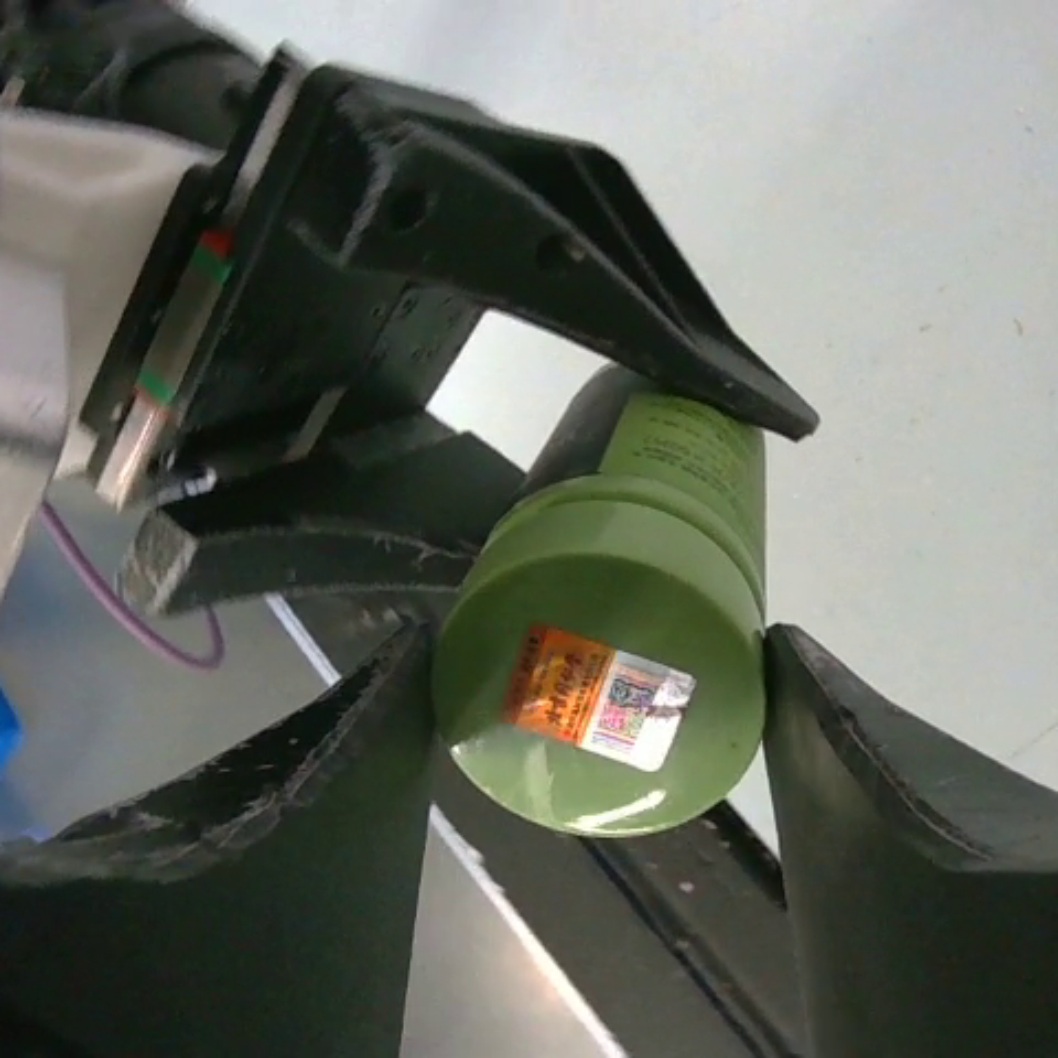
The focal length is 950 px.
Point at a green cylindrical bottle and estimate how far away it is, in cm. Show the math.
Location: (596, 677)
Endpoints: (485, 552), (764, 679)
Span in the image = √((764 - 485)² + (679 - 552)²) = 307 px
Physical span ≈ 4.3 cm
Depth = focal length · physical span / span in the image = 950 · 4.3 / 307 = 13.3 cm
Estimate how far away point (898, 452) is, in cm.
41.5
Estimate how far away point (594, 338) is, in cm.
17.4
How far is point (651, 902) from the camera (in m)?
0.465
